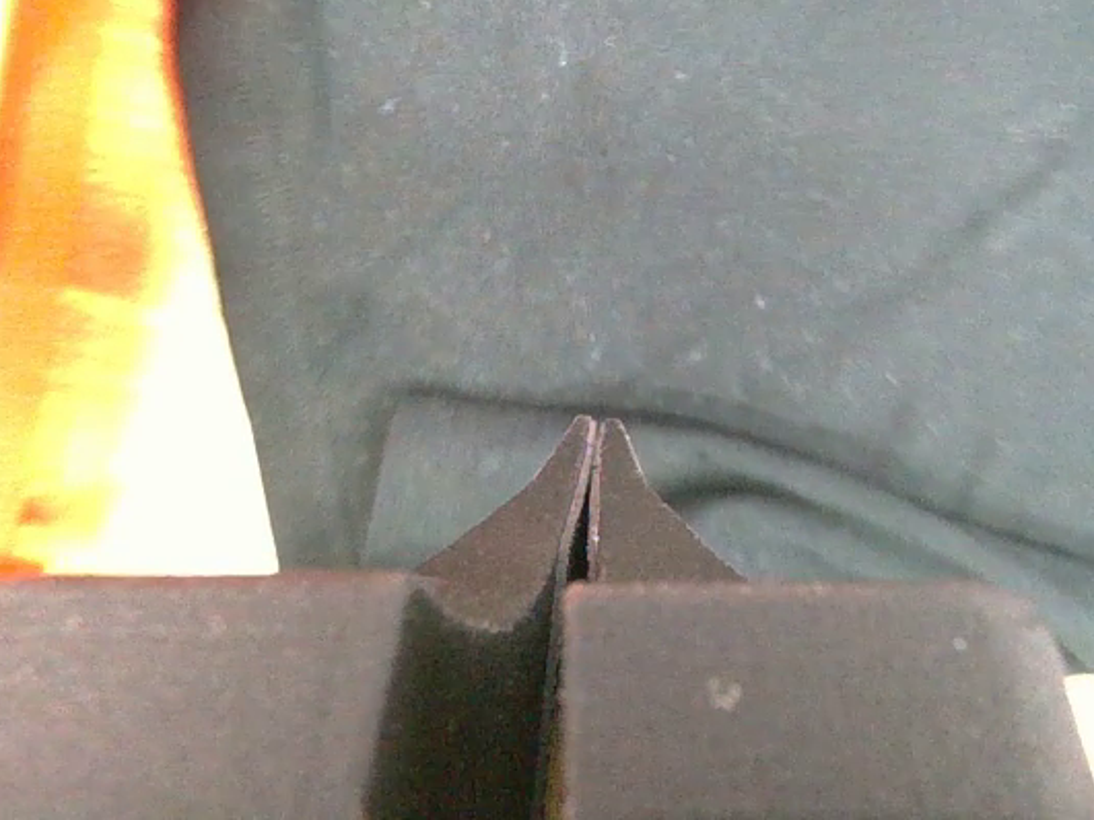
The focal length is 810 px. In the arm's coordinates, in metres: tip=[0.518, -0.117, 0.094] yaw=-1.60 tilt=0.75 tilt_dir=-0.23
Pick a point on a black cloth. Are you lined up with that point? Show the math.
Black cloth: at (841, 155)
Spot straight below the gripper: (558, 368)
Gap right in the picture ≈ 0.077 m
Gap up in the picture ≈ 0.057 m
Picture right, in the arm's axes = (cos(yaw), sin(yaw)) = (cos(-1.60), sin(-1.60)) = (-0.029, -1.000)
Picture up, in the arm's axes = (-sin(yaw), cos(yaw)) = (1.000, -0.029)
Move = gap right × picture right + gap up × picture up = 0.077 × (-0.029, -1.000) + 0.057 × (1.000, -0.029) = (0.055, -0.079) m
New position = tip + move = (0.518, -0.117) + (0.055, -0.079) = (0.573, -0.196) m
Distance to move = √(0.055² + (-0.079)²) = 0.096 m
Lined up (within 0.02 m)? 0.096 ≥ 0.02, so no
